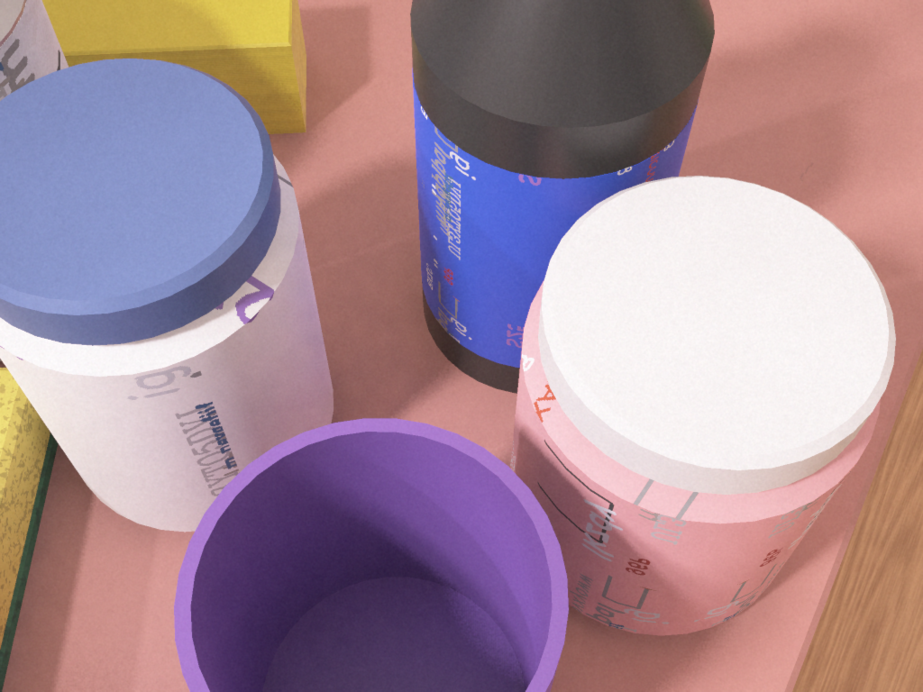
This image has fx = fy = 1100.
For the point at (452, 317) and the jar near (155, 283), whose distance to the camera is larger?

point at (452, 317)

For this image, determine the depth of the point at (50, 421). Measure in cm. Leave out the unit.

25

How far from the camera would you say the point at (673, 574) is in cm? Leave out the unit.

24

